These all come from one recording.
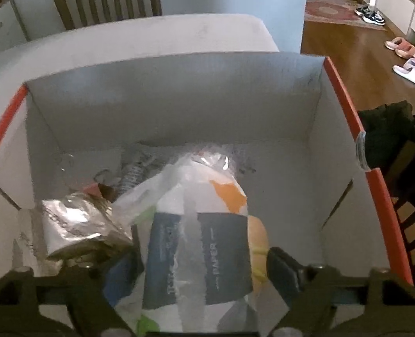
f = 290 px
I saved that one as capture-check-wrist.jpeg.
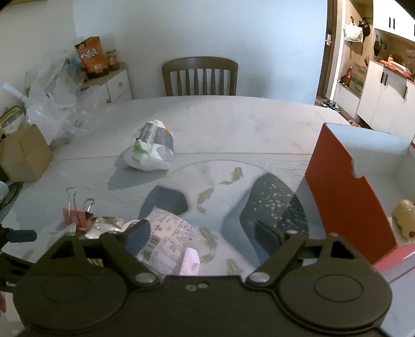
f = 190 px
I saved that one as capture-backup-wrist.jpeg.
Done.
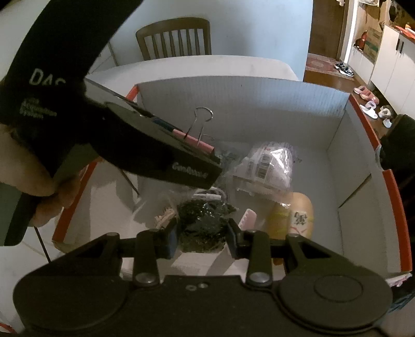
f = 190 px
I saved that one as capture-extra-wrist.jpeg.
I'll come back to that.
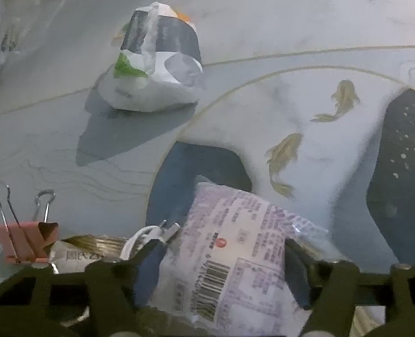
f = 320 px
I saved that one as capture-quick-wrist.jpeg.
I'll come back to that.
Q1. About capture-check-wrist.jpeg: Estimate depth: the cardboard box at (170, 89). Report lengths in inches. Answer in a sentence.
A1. As far as I can tell, the cardboard box at (170, 89) is 9.8 inches from the camera.

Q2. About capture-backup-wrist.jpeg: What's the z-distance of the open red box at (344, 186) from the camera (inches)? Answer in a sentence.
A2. The z-distance from the camera to the open red box at (344, 186) is 7.7 inches.

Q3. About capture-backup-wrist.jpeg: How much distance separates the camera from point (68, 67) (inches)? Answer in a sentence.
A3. The estimated depth of point (68, 67) from the camera is 17.6 inches.

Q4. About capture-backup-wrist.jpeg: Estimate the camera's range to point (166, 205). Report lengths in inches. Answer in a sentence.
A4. The z-distance from the camera to point (166, 205) is 11.1 inches.

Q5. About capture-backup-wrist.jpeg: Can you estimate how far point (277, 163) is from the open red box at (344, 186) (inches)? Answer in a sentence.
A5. A straight line from the open red box at (344, 186) to point (277, 163) would be 6.2 inches long.

